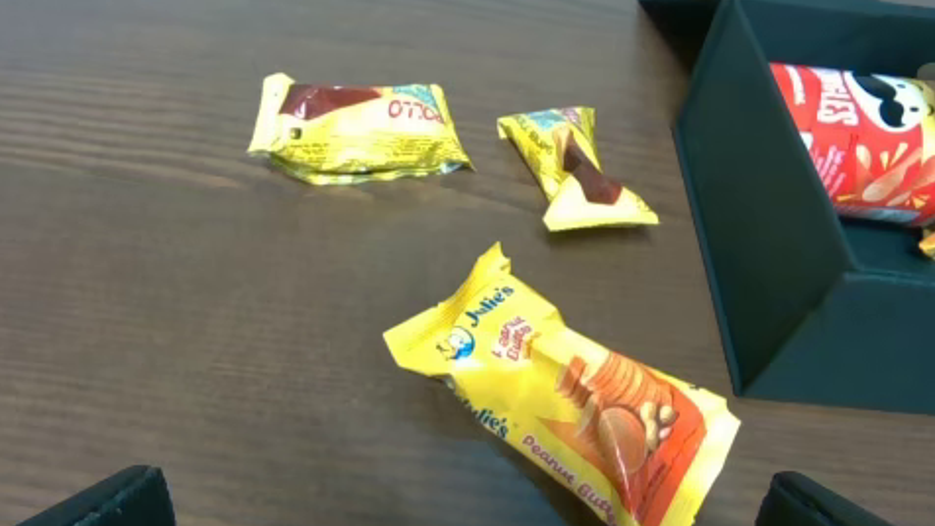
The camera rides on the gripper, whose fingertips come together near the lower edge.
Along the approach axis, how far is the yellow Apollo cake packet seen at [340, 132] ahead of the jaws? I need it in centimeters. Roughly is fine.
23cm

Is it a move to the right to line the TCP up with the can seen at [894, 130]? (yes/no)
yes

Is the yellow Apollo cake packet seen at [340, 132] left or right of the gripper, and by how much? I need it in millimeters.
left: 56mm

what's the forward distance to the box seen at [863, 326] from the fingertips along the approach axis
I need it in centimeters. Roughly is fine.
11cm

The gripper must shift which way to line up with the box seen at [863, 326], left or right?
right

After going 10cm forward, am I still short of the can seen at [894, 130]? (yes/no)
yes

